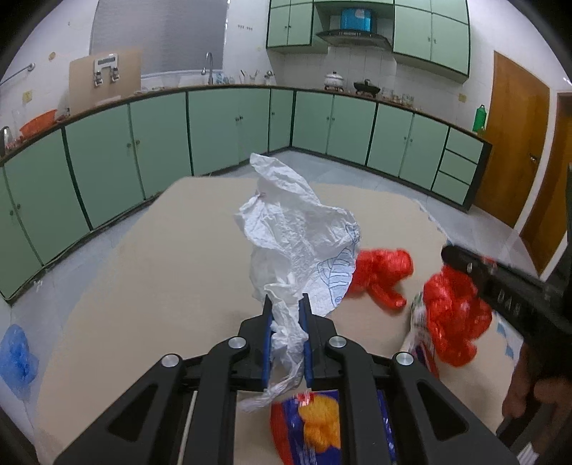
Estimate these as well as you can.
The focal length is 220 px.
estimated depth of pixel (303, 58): 83.2 inches
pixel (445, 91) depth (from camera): 57.1 inches
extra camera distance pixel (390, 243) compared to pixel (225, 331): 4.7 inches
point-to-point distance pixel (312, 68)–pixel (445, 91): 65.6 inches
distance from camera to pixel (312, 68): 84.5 inches
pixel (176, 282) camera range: 8.8 inches
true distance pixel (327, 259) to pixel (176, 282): 6.8 inches
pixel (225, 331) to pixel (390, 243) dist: 10.1 inches
